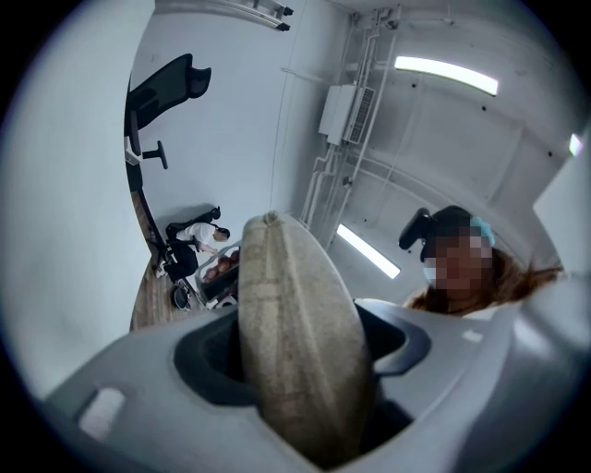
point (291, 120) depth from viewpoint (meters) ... 1.8
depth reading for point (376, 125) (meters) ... 1.8
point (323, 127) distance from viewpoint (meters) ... 1.9
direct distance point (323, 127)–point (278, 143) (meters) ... 0.8
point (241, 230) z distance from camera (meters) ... 2.5
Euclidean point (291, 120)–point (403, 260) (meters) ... 3.0
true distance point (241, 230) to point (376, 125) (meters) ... 3.0
